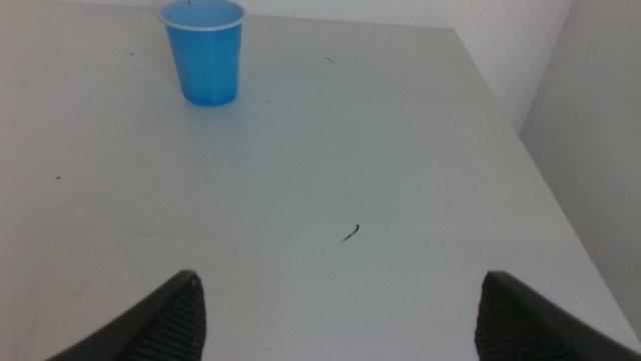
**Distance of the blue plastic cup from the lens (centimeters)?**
36.4 cm

